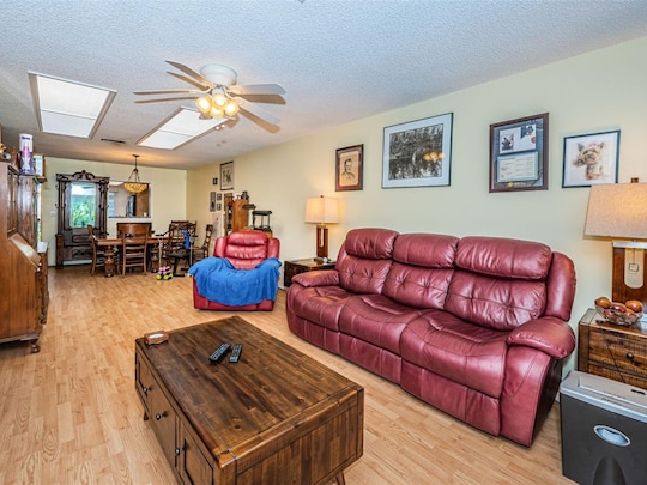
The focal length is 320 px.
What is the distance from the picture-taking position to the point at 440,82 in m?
2.84

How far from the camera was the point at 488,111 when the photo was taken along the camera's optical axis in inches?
113

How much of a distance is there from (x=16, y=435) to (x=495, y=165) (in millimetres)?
3772

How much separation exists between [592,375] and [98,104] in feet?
15.8

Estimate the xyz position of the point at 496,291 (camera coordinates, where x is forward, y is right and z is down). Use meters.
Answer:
(2.41, 1.27, 0.36)

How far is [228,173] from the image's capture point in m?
6.78

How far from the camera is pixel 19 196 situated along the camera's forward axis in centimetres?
319

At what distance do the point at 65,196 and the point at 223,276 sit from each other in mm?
5704

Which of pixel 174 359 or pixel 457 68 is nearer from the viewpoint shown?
pixel 174 359

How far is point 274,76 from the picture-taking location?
2.71 metres

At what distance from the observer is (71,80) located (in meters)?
2.87

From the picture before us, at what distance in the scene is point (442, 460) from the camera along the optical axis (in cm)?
172

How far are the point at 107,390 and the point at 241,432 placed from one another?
164 centimetres

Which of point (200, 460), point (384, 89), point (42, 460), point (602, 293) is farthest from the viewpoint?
point (384, 89)

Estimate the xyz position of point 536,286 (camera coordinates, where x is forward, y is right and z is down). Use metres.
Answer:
(2.27, 1.47, 0.31)

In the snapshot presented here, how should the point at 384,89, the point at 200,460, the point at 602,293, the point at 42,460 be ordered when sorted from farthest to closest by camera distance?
the point at 384,89 → the point at 602,293 → the point at 42,460 → the point at 200,460

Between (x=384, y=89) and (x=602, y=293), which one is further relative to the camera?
(x=384, y=89)

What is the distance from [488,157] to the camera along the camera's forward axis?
288 cm

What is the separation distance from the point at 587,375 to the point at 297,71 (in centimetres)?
278

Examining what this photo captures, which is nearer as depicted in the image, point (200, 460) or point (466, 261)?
point (200, 460)

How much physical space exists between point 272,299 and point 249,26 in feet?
9.76

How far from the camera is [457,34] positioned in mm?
2096

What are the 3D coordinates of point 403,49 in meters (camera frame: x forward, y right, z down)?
(2.29, 0.56, -1.35)
